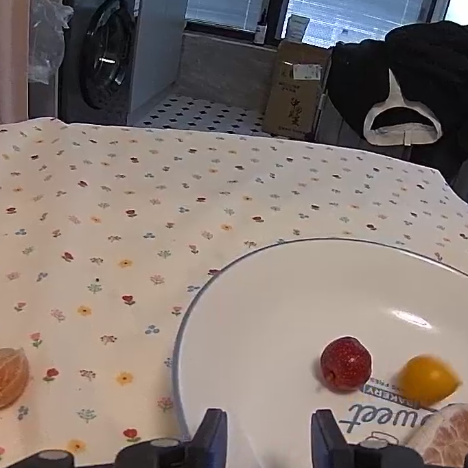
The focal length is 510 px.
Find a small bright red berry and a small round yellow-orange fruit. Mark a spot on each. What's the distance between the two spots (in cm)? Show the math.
Small bright red berry: pixel (346, 364), depth ≈ 23.4 cm
Small round yellow-orange fruit: pixel (426, 378), depth ≈ 23.9 cm
Difference across the image ≈ 4.1 cm
Depth difference = 23.9 - 23.4 = 0.5 cm
Straight-line distance = sqrt(difference across the image^2 + depth difference^2) = sqrt(4.1^2 + 0.5^2) = 4.1 cm
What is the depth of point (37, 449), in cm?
18.8
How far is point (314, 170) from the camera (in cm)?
44.9
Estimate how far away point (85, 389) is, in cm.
21.8
